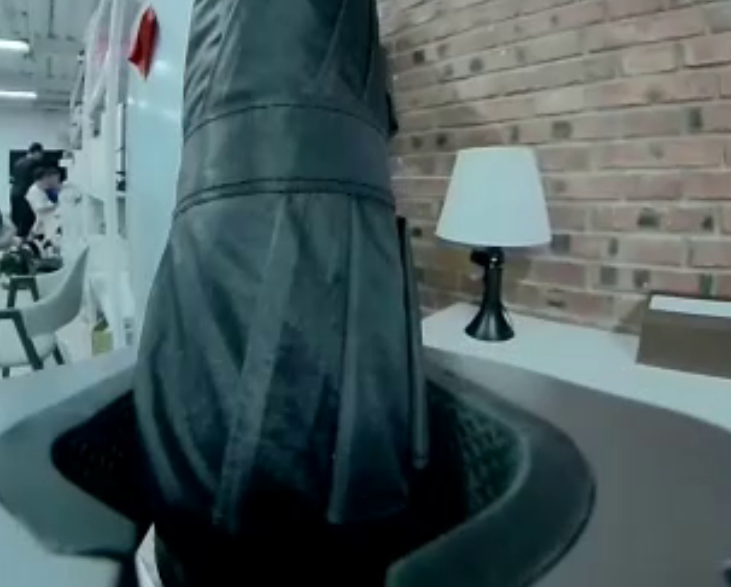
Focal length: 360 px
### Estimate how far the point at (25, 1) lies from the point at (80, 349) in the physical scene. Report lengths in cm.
As the crow flies, the point at (80, 349) to the point at (25, 1) is 327.2 centimeters.

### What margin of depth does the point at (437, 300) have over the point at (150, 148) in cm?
Depth-wise, the point at (437, 300) exceeds the point at (150, 148) by 33.0 centimeters.

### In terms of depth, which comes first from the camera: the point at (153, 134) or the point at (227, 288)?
For the point at (153, 134) versus the point at (227, 288), closer to the camera is the point at (227, 288).

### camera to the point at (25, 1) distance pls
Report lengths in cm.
The point at (25, 1) lies at roughly 167.6 centimeters from the camera.

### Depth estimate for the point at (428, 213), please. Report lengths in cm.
The distance from the camera to the point at (428, 213) is 93.9 centimeters.

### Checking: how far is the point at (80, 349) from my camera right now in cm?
The depth of the point at (80, 349) is 178.3 centimeters.

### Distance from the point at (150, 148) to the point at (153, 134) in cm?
The real-world distance between the point at (153, 134) and the point at (150, 148) is approximately 3.8 centimeters.

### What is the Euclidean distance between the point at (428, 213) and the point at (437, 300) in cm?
The distance of the point at (428, 213) from the point at (437, 300) is about 22.5 centimeters.

